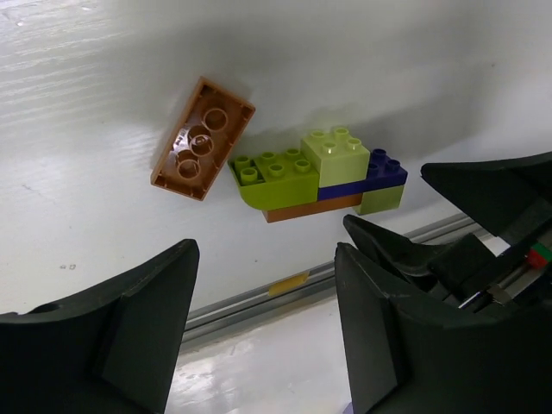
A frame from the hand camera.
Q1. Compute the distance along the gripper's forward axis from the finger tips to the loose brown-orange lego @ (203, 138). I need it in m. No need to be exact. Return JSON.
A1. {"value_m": 0.06}

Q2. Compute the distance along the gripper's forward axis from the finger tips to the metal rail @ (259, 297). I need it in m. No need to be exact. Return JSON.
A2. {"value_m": 0.05}

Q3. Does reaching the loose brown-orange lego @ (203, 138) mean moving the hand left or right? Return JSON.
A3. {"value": "left"}

